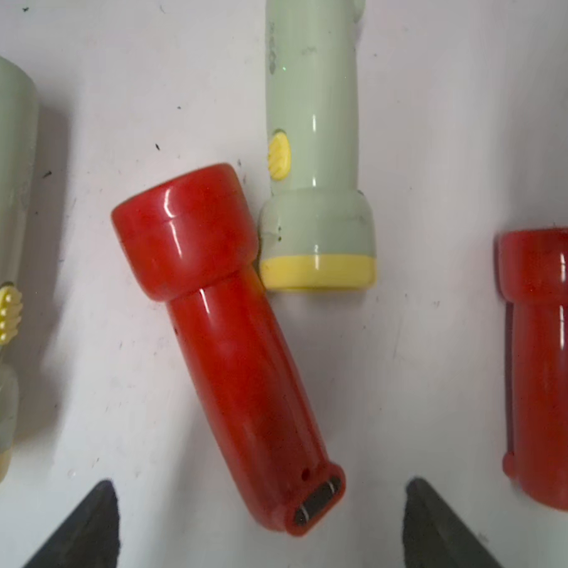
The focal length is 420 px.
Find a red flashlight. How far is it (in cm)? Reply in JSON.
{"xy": [185, 226], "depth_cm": 12.9}
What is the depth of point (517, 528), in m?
0.219
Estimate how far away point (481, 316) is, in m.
0.219
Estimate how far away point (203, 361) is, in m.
0.139
